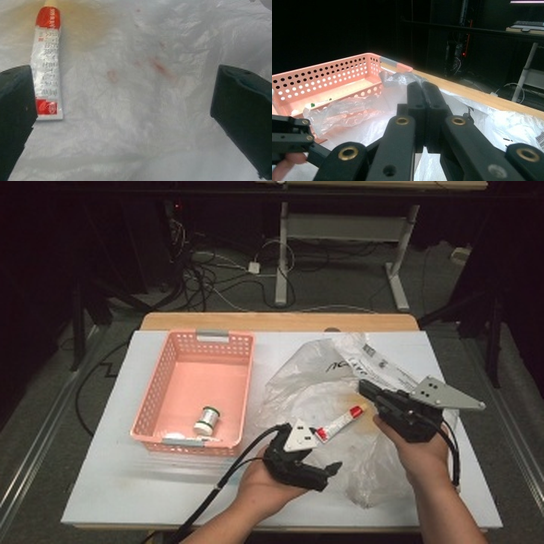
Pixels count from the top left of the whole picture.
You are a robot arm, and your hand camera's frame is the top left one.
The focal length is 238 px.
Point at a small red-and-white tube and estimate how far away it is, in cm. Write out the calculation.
Pixel: (47, 62)
Edges: (30, 60), (58, 59)
Span in the image = √((58 − 30)² + (60 − 59)²) = 28 px
Real span ≈ 2.2 cm
Distance from the camera = focal length × real span ÷ span in the image = 238 × 2.2 ÷ 28 = 18.7 cm
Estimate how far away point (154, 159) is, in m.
0.16
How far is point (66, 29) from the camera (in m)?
0.24
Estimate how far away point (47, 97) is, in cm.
18.1
